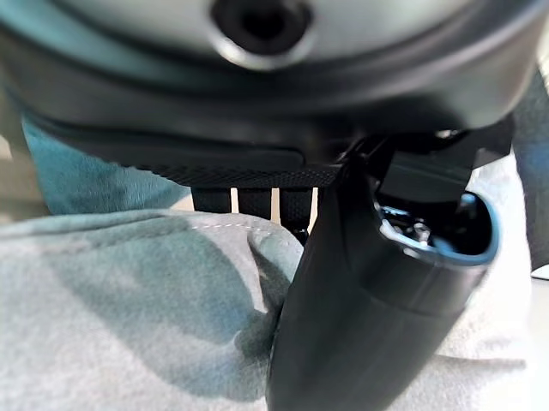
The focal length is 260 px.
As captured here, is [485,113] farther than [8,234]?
No

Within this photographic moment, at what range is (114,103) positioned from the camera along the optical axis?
48 mm

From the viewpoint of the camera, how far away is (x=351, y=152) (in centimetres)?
6.9

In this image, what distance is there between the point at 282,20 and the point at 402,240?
4.5 centimetres

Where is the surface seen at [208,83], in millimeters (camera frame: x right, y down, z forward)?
(-14, -23, 45)

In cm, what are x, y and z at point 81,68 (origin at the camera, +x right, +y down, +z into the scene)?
(-3.4, -2.4, 4.3)

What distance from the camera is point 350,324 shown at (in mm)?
66

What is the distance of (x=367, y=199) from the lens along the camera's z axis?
0.199 ft

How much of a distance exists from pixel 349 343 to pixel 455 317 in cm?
2.6

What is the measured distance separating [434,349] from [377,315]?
0.075 ft

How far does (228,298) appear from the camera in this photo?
0.080m

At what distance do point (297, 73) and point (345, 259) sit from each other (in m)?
0.041

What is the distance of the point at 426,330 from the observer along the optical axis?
62 millimetres

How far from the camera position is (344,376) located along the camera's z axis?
0.074m

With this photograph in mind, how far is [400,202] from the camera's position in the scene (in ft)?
0.214

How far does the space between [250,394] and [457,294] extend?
0.066 metres

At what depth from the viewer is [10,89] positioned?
47 mm

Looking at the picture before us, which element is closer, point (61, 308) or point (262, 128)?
point (262, 128)

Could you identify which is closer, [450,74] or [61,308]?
[450,74]

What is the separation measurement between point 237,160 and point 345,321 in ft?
0.163

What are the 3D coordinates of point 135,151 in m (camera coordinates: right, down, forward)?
(-0.036, -0.015, 0.061)
